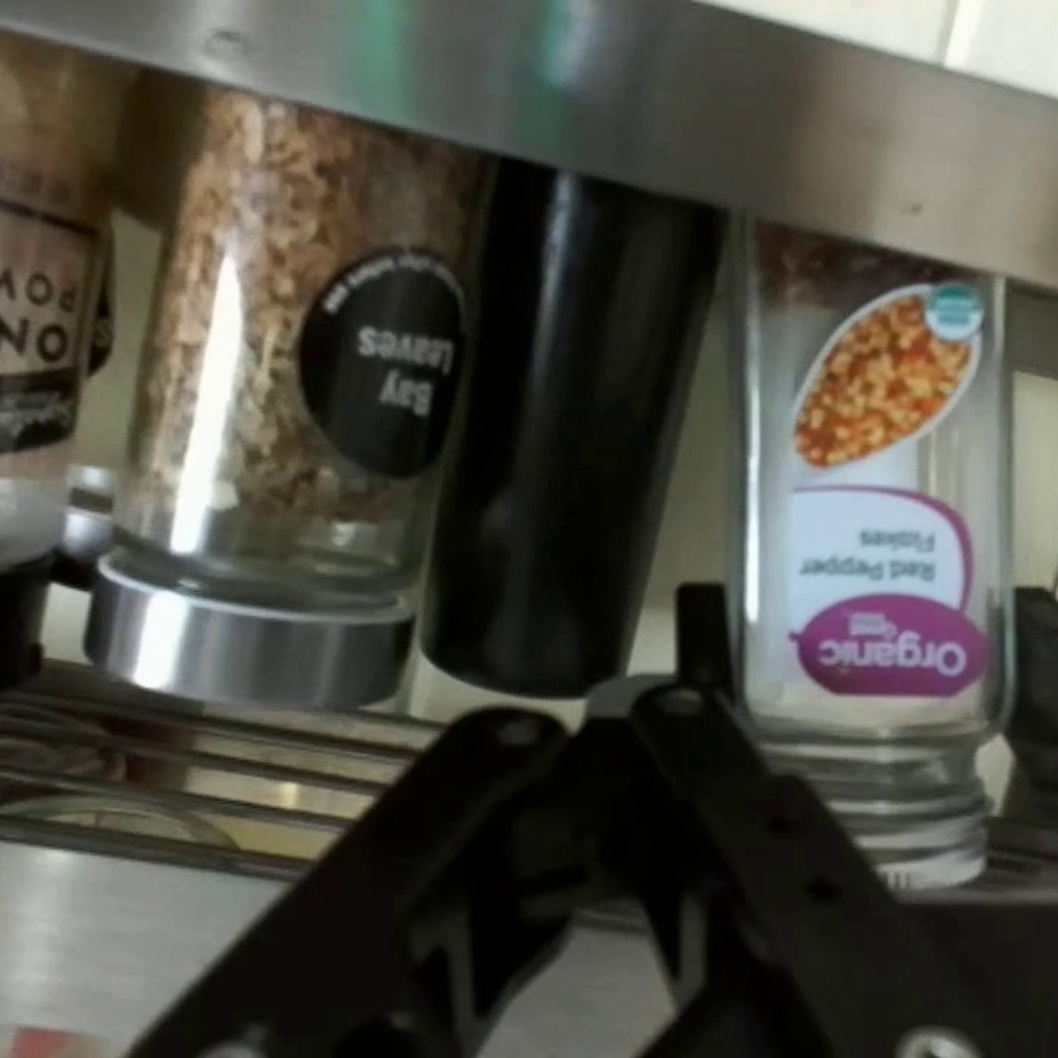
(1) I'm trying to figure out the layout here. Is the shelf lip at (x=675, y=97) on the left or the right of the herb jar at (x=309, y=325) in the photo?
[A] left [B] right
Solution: [B] right
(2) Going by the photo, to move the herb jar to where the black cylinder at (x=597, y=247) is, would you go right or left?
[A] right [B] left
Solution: [A] right
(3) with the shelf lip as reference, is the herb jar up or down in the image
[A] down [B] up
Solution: [A] down
